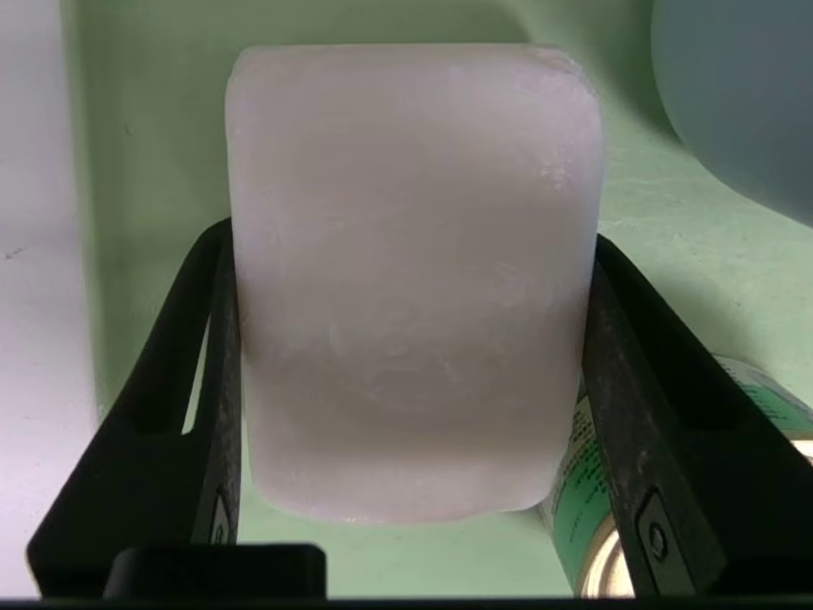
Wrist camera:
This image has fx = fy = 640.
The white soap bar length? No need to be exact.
~86 mm

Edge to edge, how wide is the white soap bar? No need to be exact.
~61 mm

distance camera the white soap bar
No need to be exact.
~107 mm

